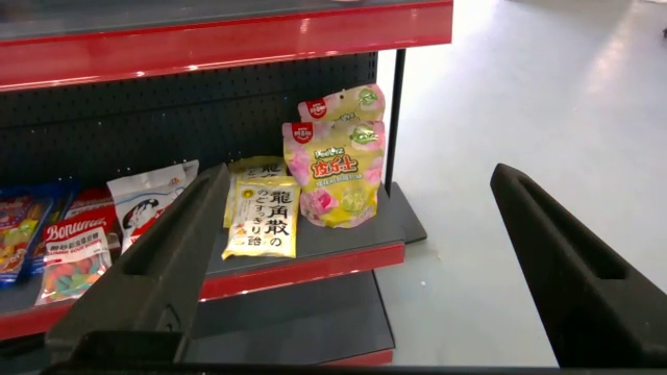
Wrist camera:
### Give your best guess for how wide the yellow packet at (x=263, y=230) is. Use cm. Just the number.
11.9

